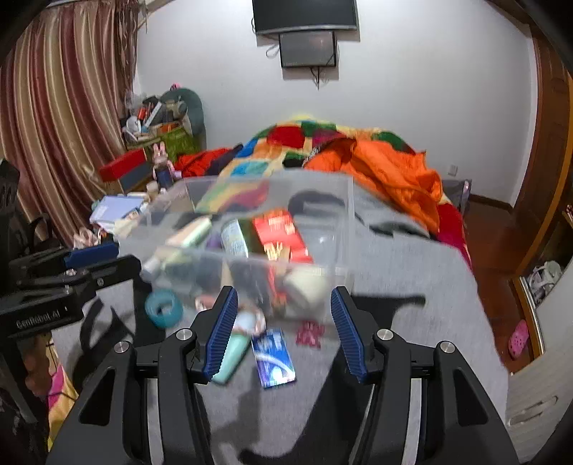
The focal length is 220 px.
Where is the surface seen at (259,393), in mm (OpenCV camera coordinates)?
(-17, 119, 137)

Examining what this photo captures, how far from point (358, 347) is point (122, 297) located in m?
0.28

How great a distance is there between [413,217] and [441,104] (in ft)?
5.04

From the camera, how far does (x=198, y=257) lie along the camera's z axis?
17.2cm

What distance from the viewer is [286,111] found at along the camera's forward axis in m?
1.55

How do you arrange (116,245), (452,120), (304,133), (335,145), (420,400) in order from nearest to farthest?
1. (420,400)
2. (116,245)
3. (335,145)
4. (304,133)
5. (452,120)

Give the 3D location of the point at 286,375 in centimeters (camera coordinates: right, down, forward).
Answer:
(0.4, 10.5, 14.4)

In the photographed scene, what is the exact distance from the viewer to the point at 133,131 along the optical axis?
1.50 metres

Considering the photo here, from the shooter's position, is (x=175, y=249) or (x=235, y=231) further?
(x=235, y=231)

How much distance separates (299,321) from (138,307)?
0.18 m

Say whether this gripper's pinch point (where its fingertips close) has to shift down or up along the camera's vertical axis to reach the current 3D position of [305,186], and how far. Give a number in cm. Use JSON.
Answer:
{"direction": "up", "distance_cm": 10.2}

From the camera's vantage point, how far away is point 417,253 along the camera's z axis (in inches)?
9.34

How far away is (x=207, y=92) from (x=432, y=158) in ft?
6.50

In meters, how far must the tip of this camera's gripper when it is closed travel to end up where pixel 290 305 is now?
0.06

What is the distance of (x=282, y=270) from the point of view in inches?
6.14

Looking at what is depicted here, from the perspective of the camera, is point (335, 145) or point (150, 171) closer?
point (335, 145)

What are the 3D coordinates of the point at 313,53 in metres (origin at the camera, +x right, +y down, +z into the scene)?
(0.223, -1.275, 1.128)

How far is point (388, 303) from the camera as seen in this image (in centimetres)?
18.7

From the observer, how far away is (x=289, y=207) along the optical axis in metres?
0.30

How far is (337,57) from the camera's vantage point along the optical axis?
1153mm

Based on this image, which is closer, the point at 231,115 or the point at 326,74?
the point at 326,74

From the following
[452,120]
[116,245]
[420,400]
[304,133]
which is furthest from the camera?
[452,120]

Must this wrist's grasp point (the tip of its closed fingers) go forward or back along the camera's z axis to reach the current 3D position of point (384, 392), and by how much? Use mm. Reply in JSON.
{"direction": "back", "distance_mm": 82}

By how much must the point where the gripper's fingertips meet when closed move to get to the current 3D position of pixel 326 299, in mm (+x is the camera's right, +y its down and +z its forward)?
(34, 12, 36)

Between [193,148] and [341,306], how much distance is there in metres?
1.99

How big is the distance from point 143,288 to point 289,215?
0.21m

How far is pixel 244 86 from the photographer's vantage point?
1.46 metres
